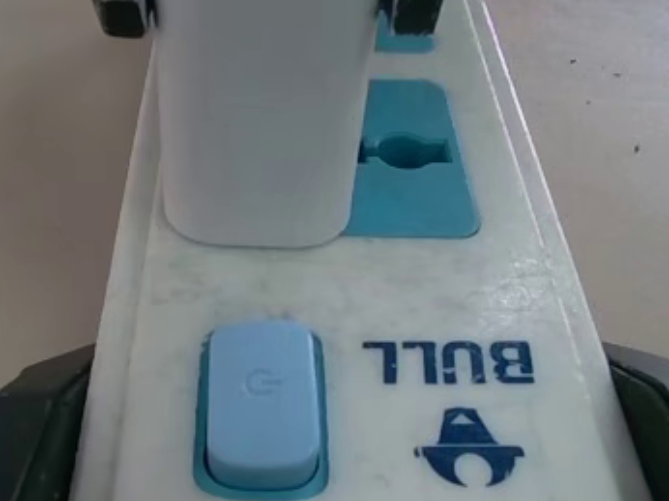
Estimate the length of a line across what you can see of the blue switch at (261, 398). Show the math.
Actual span ~ 1.9 cm
Endpoints: (261, 320), (261, 500)
Span in pixels = 500 - 320 = 180 px
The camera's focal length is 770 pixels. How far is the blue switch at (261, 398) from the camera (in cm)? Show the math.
Depth = focal length * actual span / span in pixels = 770 * 1.9 / 180 = 8.1 cm
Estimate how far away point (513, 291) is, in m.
0.090
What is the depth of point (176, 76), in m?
0.076
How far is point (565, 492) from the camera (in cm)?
7.3
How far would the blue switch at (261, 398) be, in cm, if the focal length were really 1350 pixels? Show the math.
Depth = focal length * actual span / span in pixels = 1350 * 1.9 / 180 = 14.2 cm
